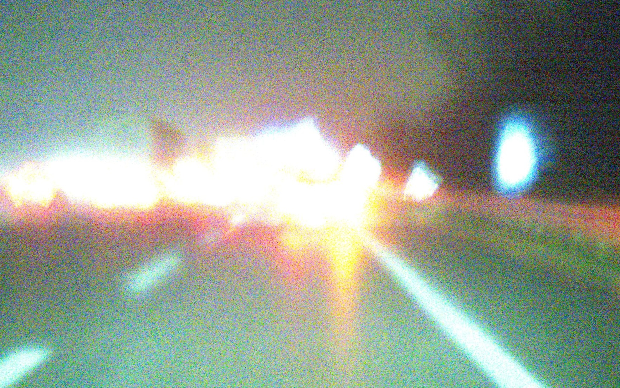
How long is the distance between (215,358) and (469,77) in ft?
93.2

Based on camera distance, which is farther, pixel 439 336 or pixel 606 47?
pixel 606 47

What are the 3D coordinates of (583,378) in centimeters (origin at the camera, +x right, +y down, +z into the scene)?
(207, 139, 926)

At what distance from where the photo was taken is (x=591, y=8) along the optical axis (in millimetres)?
38266

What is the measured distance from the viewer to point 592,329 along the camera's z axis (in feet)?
40.3

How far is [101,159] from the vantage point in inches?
2082

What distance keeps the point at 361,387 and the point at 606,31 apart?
1172 inches

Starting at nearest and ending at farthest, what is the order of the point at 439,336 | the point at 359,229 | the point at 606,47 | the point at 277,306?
the point at 439,336 < the point at 277,306 < the point at 359,229 < the point at 606,47

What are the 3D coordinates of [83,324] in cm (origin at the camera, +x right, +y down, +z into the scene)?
(-229, 131, 1239)

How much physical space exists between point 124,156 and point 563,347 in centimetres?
4334

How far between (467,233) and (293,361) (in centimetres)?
2818

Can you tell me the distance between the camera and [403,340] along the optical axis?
11.3 meters

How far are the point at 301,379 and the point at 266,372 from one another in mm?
310

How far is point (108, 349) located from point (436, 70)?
92.1ft

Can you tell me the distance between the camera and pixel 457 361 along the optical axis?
33.5 ft

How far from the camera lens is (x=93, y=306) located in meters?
14.1

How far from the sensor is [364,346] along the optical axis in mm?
10795

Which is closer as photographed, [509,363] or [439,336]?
[509,363]

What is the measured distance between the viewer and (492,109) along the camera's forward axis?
37.6 meters

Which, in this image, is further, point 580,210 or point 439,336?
point 580,210

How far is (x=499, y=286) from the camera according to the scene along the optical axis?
37528 mm

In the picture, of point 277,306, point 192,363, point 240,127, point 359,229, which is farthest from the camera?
point 240,127

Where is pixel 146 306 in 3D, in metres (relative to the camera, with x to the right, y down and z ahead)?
(-1.89, 1.29, 14.11)
